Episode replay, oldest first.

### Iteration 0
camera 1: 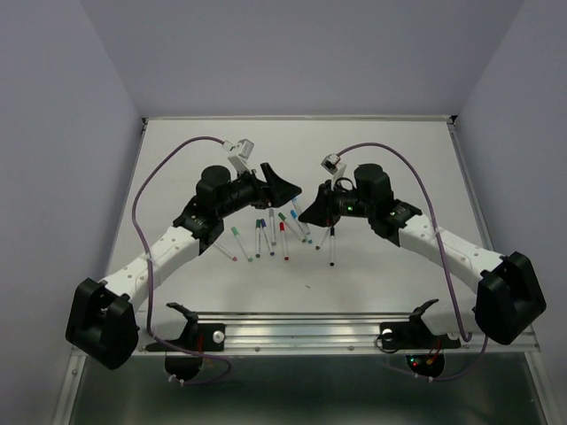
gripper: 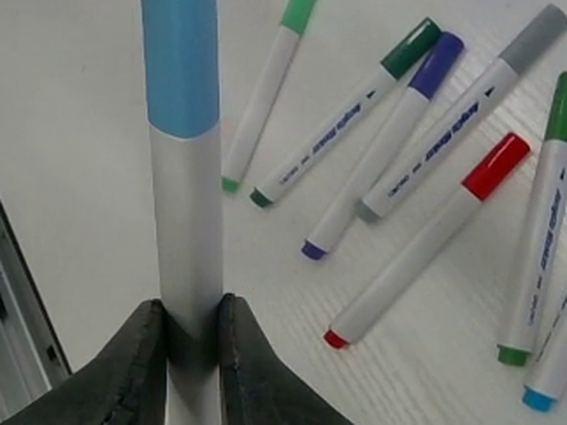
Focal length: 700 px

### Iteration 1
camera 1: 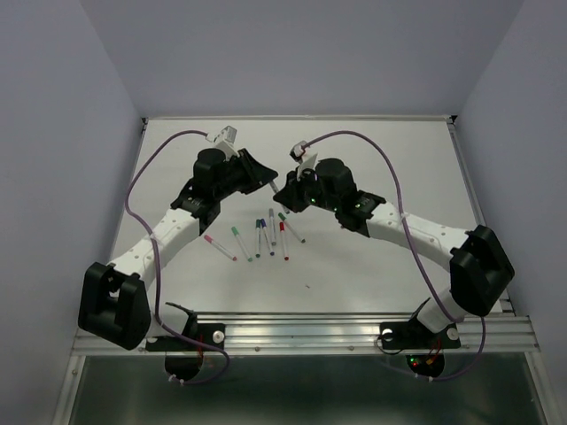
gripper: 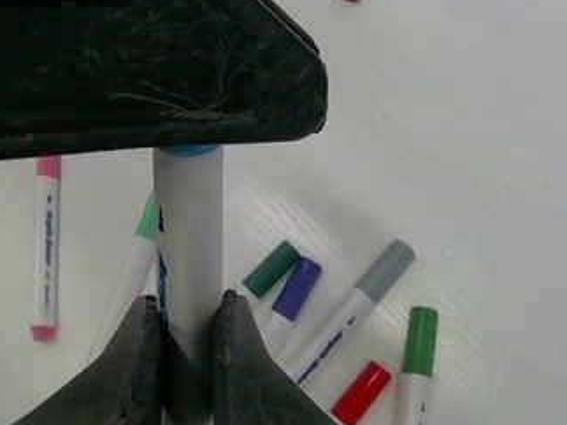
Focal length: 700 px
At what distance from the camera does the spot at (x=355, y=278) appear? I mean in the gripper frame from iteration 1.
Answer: About 33.4 cm.
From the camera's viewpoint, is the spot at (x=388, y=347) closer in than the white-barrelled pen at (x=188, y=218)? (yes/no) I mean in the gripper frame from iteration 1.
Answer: no
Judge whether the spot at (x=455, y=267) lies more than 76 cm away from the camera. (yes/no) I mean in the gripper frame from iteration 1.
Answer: no
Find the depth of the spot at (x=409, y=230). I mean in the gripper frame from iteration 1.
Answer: It's about 33.6 cm away.
